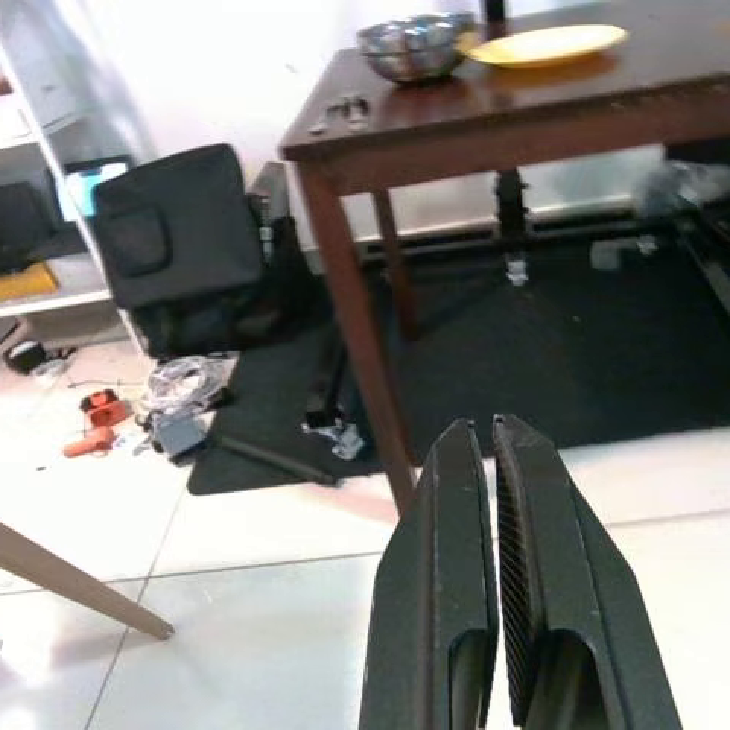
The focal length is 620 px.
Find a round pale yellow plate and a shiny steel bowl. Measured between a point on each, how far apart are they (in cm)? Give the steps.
Round pale yellow plate: at (510, 57), depth ≈ 84.7 cm
Shiny steel bowl: at (408, 49), depth ≈ 77.9 cm
Offset in the image plane ≈ 14.1 cm
Depth offset = 84.7 - 77.9 = 6.8 cm
Straight-line distance = √(offset in the image plane² + depth offset²) = √(14.1² + 6.8²) = 15.7 cm
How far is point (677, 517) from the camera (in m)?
0.96
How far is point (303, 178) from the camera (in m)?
0.69
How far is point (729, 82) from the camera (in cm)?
63.0
